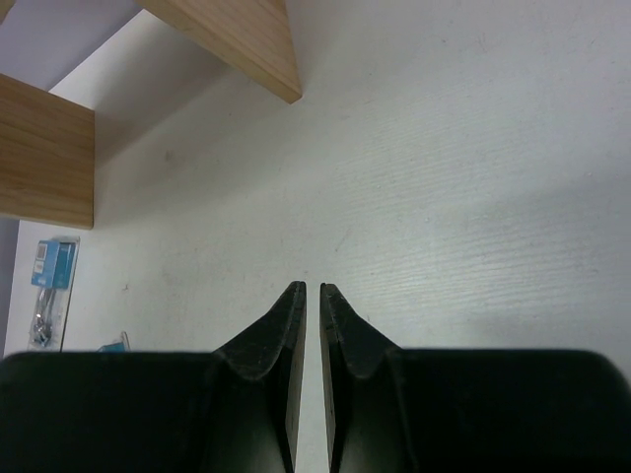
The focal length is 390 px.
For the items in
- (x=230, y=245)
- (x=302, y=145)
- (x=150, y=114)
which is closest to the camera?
(x=302, y=145)

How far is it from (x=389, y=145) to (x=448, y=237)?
8.4 centimetres

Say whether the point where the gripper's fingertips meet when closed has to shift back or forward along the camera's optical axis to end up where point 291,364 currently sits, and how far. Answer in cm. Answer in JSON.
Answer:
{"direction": "back", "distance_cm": 4.8}

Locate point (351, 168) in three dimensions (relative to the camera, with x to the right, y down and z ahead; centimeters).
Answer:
(3.0, -5.3, 30.9)

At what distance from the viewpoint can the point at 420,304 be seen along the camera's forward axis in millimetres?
260

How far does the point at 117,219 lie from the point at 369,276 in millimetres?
385

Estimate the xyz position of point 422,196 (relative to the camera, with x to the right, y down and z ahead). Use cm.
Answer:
(7.6, -2.7, 27.1)

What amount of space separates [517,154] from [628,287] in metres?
0.095

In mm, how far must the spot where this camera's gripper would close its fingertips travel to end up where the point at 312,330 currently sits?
169

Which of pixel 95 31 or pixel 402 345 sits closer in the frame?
pixel 402 345

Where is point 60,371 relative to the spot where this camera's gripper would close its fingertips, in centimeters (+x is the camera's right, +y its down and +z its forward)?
(-1.9, -0.7, -11.7)

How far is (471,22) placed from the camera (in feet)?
0.882

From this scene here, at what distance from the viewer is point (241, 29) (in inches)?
11.89

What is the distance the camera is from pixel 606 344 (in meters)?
0.200

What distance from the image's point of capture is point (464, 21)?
0.272 meters

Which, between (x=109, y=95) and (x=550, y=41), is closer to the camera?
(x=550, y=41)

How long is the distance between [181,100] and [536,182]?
0.402 m

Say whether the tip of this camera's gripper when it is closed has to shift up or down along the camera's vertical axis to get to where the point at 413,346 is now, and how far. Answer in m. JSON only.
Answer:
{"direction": "down", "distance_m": 0.055}

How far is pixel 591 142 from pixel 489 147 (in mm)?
54

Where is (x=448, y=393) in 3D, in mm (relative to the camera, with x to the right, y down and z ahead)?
(11, 13, 31)

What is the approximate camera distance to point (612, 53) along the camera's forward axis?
21.8cm

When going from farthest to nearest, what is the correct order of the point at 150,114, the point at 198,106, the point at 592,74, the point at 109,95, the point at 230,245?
the point at 109,95 → the point at 150,114 → the point at 198,106 → the point at 230,245 → the point at 592,74

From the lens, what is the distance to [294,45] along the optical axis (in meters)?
0.368

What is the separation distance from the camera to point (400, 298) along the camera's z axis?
0.269 metres

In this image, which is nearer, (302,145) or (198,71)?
(302,145)

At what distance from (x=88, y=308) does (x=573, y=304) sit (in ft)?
1.827

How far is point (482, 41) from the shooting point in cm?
26.2
